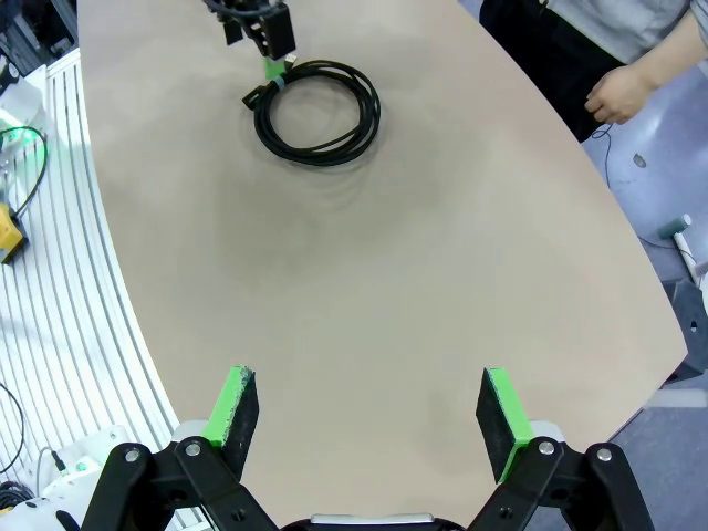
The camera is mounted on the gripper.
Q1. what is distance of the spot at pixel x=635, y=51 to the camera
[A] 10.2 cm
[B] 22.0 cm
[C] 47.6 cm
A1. [C] 47.6 cm

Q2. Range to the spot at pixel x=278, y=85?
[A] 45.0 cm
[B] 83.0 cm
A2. [A] 45.0 cm

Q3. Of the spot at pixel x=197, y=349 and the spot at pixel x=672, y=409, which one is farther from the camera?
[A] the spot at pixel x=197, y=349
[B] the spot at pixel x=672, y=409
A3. [B] the spot at pixel x=672, y=409

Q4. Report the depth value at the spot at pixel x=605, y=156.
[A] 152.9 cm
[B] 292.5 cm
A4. [A] 152.9 cm

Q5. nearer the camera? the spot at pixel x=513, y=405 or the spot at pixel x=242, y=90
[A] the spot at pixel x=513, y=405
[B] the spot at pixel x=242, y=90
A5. [A] the spot at pixel x=513, y=405

